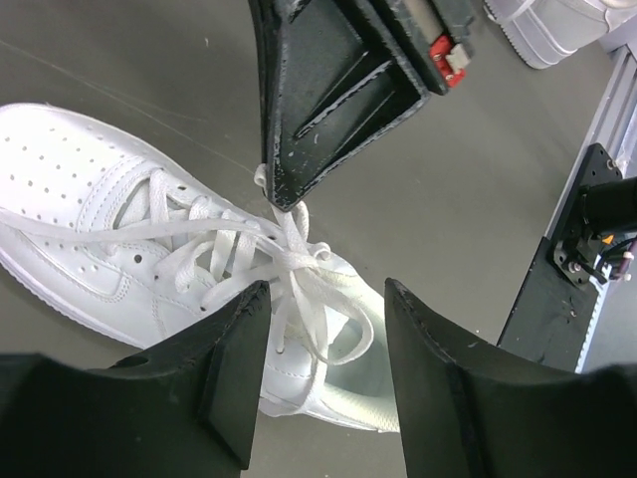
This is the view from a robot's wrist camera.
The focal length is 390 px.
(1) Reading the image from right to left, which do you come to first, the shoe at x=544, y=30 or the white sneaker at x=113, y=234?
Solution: the shoe
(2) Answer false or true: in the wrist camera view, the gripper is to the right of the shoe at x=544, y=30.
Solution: false
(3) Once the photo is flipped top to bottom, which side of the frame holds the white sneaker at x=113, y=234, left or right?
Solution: left
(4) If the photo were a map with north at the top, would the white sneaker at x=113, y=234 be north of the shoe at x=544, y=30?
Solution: no
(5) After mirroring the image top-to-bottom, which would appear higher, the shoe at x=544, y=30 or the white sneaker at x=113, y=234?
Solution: the white sneaker
